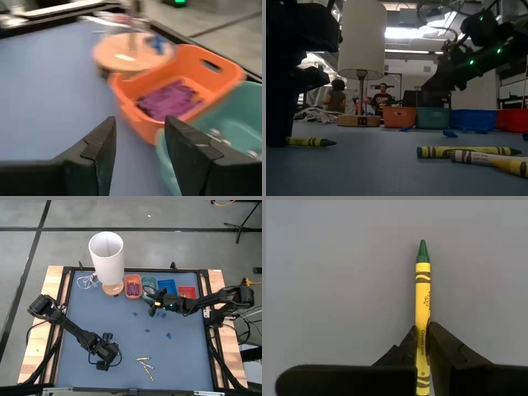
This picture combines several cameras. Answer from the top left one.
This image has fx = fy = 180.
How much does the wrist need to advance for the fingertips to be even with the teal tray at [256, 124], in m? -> 0.094 meters
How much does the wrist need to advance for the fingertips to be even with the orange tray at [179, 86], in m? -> 0.173 meters
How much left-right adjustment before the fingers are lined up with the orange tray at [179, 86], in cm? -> 7.7 centimeters right
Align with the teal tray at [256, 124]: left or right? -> Right
